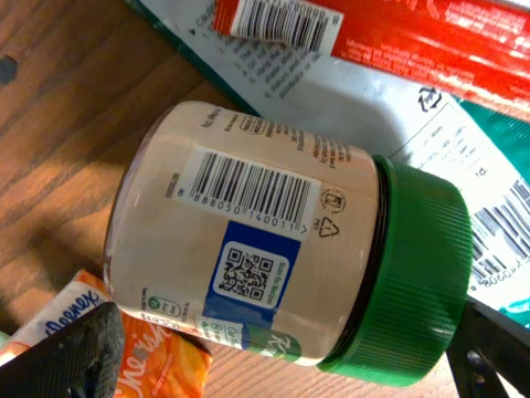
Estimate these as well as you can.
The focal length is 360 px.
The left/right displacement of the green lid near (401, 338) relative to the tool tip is 3 centimeters to the right.
